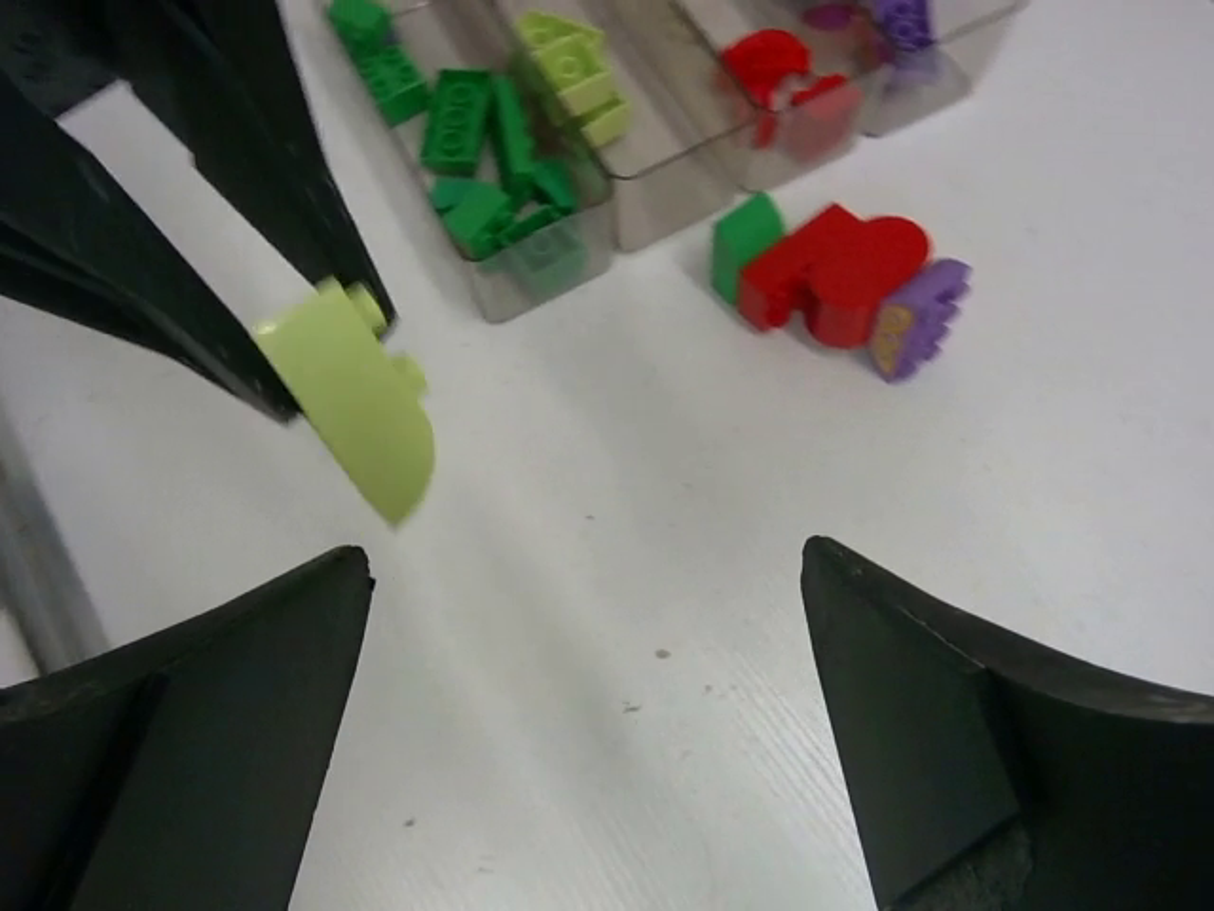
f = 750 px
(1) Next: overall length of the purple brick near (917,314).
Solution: 0.061 m.
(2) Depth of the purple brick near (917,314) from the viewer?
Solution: I'd say 0.323 m.
